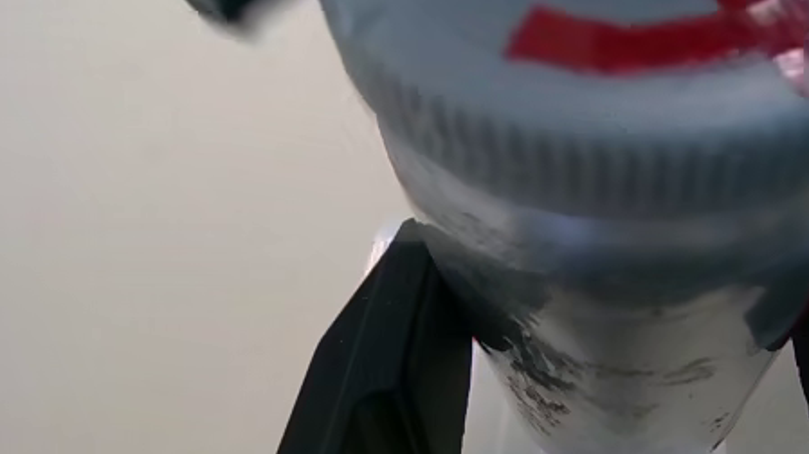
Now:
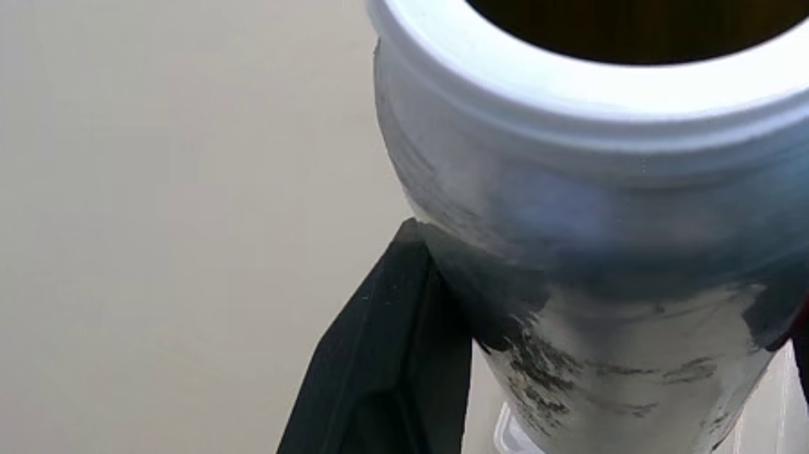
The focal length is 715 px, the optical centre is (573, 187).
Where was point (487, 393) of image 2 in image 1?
hidden
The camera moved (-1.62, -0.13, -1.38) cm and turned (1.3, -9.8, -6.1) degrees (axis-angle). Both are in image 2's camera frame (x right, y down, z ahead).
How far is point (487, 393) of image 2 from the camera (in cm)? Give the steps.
In image 1: hidden, so can't triangulate
Estimated depth ≈ 23.4 cm
